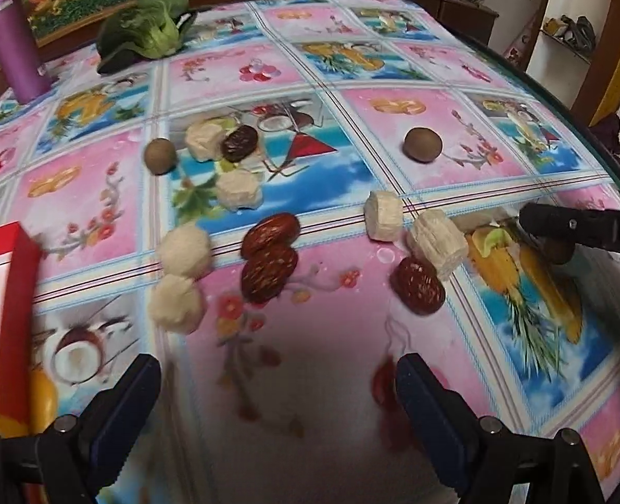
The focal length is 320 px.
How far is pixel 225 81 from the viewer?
262 mm

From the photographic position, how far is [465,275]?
0.514 ft

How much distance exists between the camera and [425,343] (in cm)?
13.4

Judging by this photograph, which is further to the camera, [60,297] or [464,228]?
[464,228]

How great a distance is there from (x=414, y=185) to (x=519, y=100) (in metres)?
0.280

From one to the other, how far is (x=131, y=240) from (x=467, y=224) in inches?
7.69

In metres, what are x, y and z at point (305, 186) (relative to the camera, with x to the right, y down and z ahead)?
(-0.002, -0.038, 0.185)

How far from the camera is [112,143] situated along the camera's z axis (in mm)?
207

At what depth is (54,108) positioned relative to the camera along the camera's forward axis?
0.840ft

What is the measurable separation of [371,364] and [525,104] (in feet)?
1.266

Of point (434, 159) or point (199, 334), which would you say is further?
point (434, 159)

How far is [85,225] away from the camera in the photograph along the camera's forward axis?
0.162 metres

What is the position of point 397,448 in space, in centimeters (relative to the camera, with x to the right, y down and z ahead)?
(3.7, 7.7, 10.8)

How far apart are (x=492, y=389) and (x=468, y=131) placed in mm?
212

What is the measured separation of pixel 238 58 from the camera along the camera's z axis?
29.8 centimetres

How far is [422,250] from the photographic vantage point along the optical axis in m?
0.144

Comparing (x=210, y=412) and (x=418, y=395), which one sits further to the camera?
(x=210, y=412)
